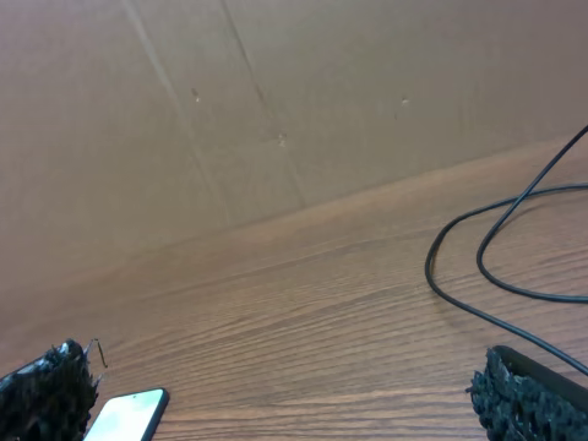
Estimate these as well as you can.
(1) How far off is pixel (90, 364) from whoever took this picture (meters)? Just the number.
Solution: 0.495
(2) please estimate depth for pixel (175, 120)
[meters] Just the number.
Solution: 0.640
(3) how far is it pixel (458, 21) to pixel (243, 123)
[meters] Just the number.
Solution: 0.330
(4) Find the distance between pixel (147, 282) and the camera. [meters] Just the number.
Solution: 0.644
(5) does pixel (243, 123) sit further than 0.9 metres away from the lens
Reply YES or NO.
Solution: NO
